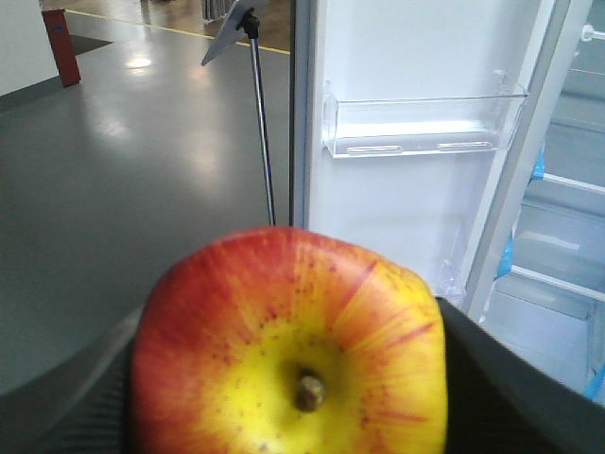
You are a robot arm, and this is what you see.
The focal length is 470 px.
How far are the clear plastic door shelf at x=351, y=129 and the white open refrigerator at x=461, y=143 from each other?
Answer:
16.7 cm
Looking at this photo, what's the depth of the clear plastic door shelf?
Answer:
71.0 cm
